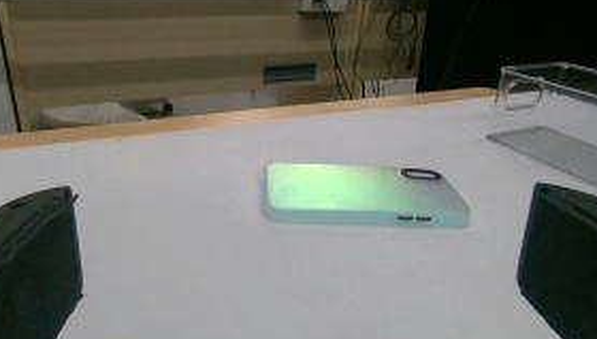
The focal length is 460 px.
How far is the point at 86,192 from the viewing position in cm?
33.4

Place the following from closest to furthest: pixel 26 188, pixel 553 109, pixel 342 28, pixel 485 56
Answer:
pixel 26 188 → pixel 553 109 → pixel 485 56 → pixel 342 28

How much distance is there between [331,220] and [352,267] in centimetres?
5.3

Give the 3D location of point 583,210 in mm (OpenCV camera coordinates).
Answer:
(50, 7, 87)

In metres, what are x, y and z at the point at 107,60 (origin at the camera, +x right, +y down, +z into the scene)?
(-0.589, -0.335, 1.373)

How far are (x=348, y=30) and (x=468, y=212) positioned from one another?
58.64 inches

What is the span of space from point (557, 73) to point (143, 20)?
1.189 meters

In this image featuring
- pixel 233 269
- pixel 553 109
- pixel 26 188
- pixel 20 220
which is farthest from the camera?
pixel 553 109

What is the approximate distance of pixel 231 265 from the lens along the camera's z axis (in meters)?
0.274

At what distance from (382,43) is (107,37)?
3.328 feet

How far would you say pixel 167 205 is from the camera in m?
0.328

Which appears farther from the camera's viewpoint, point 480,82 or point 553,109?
point 480,82

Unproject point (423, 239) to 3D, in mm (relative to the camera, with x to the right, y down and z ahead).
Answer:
(82, 47, 318)

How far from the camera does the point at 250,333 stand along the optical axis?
0.226 m

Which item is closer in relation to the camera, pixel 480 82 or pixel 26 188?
pixel 26 188

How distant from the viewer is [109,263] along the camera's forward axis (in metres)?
0.263

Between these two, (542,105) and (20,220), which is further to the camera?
(542,105)

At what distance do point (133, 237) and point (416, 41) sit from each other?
1756 mm

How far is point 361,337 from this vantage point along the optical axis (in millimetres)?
232

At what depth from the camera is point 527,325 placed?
252mm

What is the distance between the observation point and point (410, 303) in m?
0.259

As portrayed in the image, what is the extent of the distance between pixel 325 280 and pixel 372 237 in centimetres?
6.1

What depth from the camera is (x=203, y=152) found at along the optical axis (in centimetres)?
41.8
